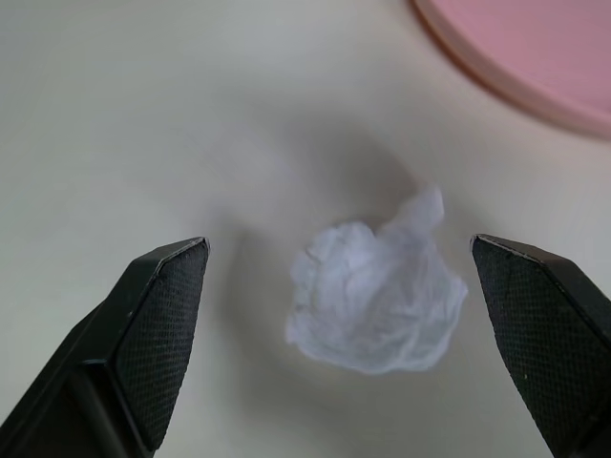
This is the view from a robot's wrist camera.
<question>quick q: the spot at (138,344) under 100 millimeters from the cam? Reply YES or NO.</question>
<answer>YES.</answer>
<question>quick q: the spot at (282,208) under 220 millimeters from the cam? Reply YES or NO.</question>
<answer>YES.</answer>
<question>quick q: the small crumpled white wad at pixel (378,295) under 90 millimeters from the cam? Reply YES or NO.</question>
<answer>NO.</answer>
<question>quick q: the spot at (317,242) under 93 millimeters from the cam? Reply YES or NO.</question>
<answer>NO.</answer>
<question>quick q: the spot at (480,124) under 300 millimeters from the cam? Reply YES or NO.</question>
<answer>YES.</answer>
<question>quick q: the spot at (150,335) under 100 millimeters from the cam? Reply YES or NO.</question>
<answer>YES.</answer>
